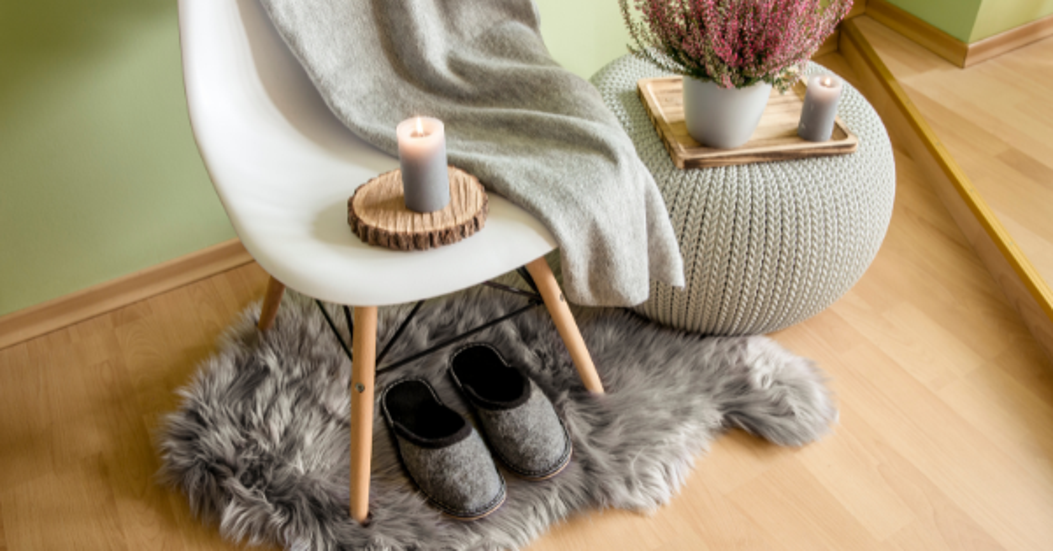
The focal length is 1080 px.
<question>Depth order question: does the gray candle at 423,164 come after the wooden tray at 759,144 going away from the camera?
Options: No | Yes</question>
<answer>No</answer>
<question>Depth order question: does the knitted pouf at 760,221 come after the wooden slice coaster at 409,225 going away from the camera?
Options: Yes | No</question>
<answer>Yes</answer>
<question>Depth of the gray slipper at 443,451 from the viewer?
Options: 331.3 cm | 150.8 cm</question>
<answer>150.8 cm</answer>
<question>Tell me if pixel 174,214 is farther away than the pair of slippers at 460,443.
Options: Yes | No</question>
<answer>Yes</answer>
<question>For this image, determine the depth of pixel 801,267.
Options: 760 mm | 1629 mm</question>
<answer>1629 mm</answer>
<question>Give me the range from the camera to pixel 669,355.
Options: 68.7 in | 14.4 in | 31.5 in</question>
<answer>68.7 in</answer>
